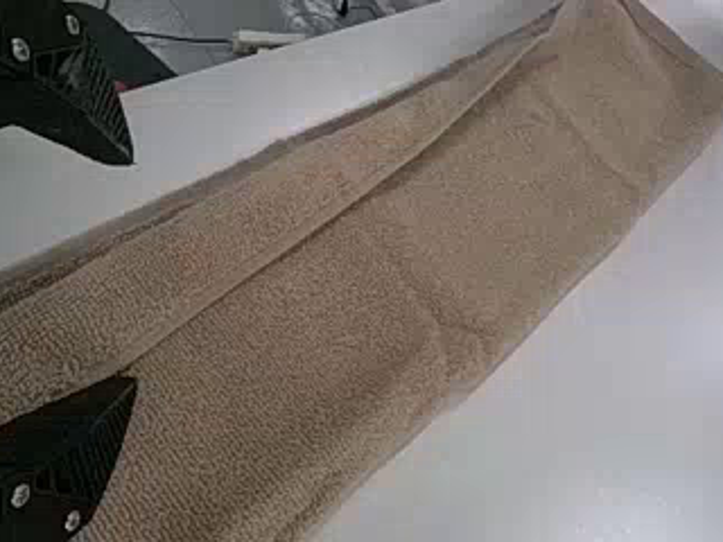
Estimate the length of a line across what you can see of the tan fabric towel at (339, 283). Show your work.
True size ≈ 15.6 cm
Edges: (275, 147), (413, 437)
Apparent size = √((413 - 275)² + (437 - 147)²) = 321 px
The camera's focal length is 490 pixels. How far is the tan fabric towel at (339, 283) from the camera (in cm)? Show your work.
Distance = focal length × true size / apparent size = 490 × 15.6 / 321 = 23.8 cm
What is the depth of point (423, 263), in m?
0.247
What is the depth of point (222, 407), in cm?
18.9
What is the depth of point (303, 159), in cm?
25.1
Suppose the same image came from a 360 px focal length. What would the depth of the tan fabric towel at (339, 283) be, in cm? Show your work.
Distance = focal length × true size / apparent size = 360 × 15.6 / 321 = 17.5 cm
